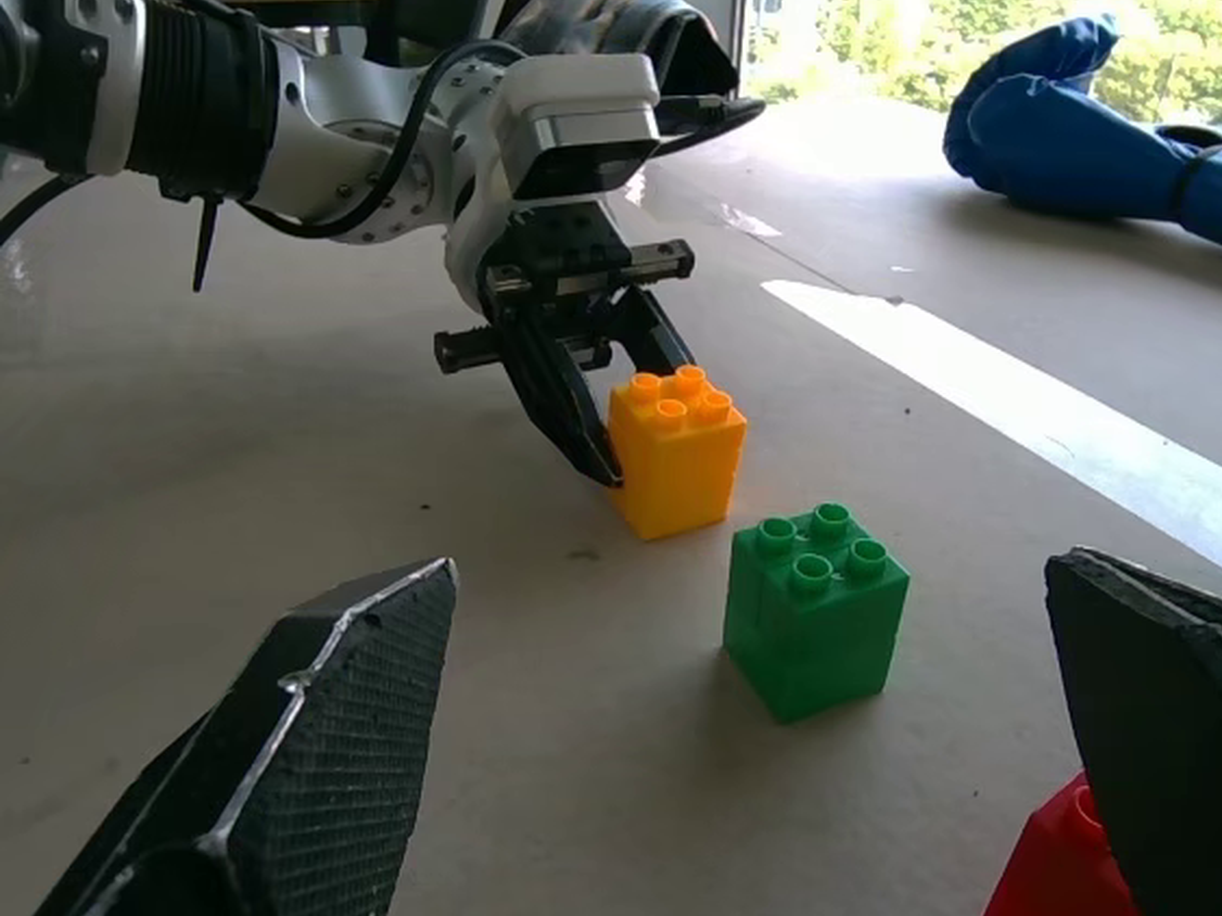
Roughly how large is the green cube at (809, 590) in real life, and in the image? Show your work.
Actual size: about 4.6 cm
Edge pixels: (786, 520), (846, 699)
Size in the image = sqrt((846 - 786)^2 + (699 - 520)^2) = 189 px
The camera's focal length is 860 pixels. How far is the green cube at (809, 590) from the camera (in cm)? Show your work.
Depth = focal length * actual size / size in the image = 860 * 4.6 / 189 = 20.9 cm
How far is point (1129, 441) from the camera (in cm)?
31.7
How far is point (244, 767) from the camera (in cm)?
6.1
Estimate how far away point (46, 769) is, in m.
0.19
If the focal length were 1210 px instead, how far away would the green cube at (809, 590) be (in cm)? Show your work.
Depth = focal length * actual size / size in the image = 1210 * 4.6 / 189 = 29.4 cm
